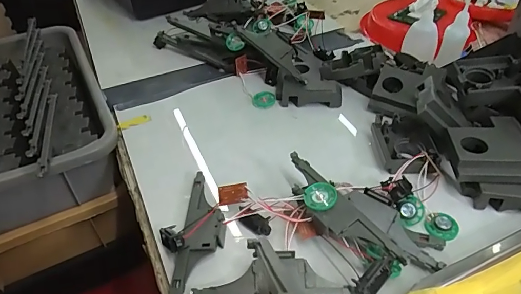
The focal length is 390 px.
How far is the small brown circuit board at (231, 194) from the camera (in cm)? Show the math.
Opposite edges: (218, 196), (247, 191)
True size: about 2.8 cm
Apparent size = sqrt((247 - 218)^2 + (196 - 191)^2) = 29 px
Depth = focal length * true size / apparent size = 390 * 2.8 / 29 = 37.7 cm
